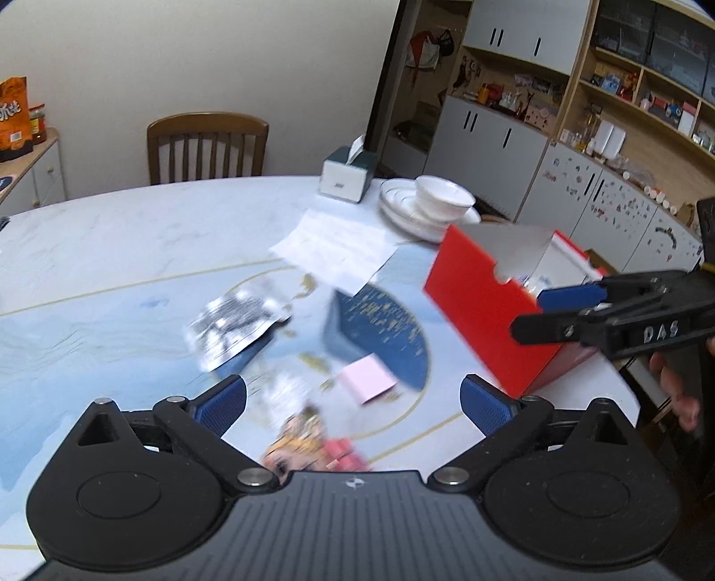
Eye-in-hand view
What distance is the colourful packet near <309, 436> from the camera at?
23.4 cm.
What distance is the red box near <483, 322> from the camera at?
37.2 cm.
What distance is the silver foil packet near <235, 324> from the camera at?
32.4 cm.
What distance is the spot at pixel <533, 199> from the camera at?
190.7 cm.
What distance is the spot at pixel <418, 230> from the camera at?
55.0 cm.
